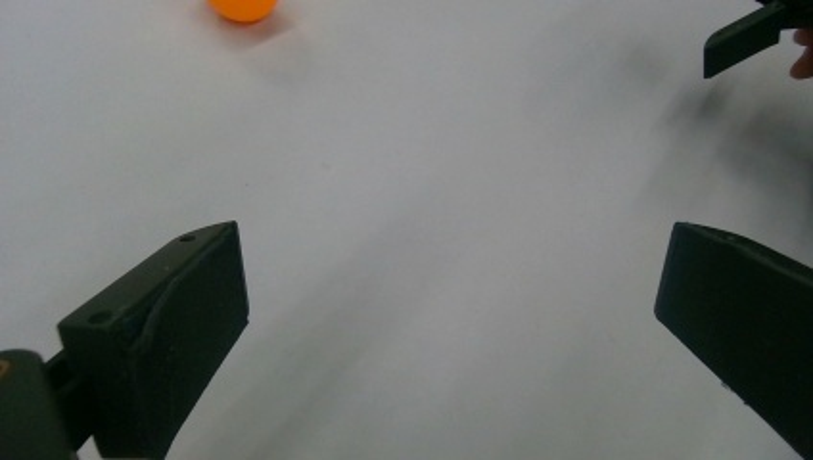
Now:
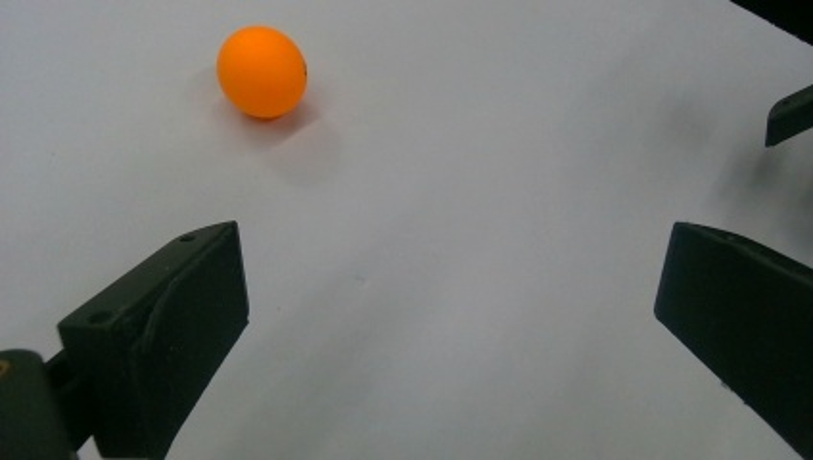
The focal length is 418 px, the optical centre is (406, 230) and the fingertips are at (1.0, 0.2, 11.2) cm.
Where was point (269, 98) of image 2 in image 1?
[245, 2]
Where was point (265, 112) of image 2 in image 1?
[242, 15]
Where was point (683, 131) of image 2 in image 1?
[634, 70]
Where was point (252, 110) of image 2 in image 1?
[228, 12]
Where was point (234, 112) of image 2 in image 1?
[210, 12]
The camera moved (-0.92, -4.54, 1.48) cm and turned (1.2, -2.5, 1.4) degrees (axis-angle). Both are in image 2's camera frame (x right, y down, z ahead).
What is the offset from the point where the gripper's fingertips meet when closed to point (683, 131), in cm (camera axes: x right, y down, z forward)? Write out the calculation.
In image 1: (634, 70)
Lens distortion: small
Corrected for the turn = (634, 70) rotated by (-1.2, 2.5, -1.4) degrees = (652, 70)
Disparity in y = 70 - 131 = -61 px
Pixels from centre = 70 - 230 = -160 px
Depth = (focal length * move down - pixels from centre * move ahead) / disparity = (418 * (-4.54) - (-160) * 1.48) / (-61) = (-1897.72 - (-236.8)) / (-61) = -1660.92 / (-61) = 27.2 cm
Right of the camera ~ 18.2 cm
Down from the camera ~ -6.5 cm
From the fingertips = (right, down, depth) - fingertips = (18.2, -6.5, 27.2) - (1.0, 0.2, 11.2) = (17.2, -6.7, 16.0) cm
Between the fingers? no
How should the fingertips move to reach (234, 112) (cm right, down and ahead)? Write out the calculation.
In image 1: (210, 12)
Lens distortion: small
Corrected for the turn = (210, 12) rotated by (-1.2, 2.5, -1.4) degrees = (229, 32)
Disparity in y = 32 - 112 = -80 px
Pixels from centre = 32 - 230 = -198 px
Depth = (focal length * move down - pixels from centre * move ahead) / disparity = (418 * (-4.54) - (-198) * 1.48) / (-80) = (-1897.72 - (-293.04)) / (-80) = -1604.68 / (-80) = 20.1 cm
Right of the camera = (x - centre x) * depth / focal length = (234 - 406) * 20.1 / 418 = -8.3 cm
Down from the camera = (y - centre y) * depth / focal length = (112 - 230) * 20.1 / 418 = -5.7 cm
From the fingertips = (right, down, depth) - fingertips = (-8.3, -5.7, 20.1) - (1.0, 0.2, 11.2) = (-9.3, -5.9, 8.9) cm
Between the fingers? no
